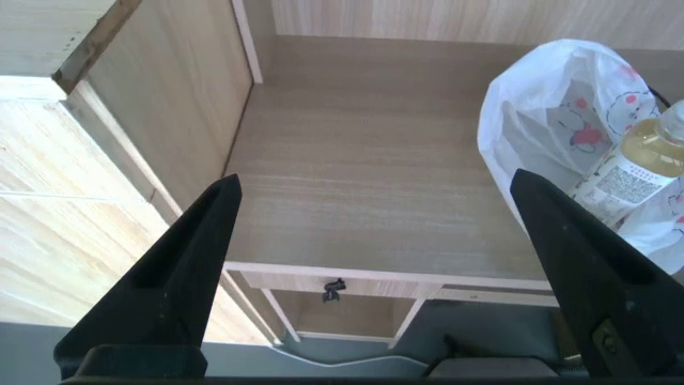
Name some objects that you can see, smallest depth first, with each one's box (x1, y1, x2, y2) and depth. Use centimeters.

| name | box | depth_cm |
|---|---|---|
| wooden cabinet | [0, 0, 277, 344] | 27.8 |
| clear plastic bottle | [570, 101, 684, 227] | 35.0 |
| wooden cabinet | [226, 0, 684, 345] | 48.2 |
| white plastic bag | [478, 40, 684, 274] | 55.7 |

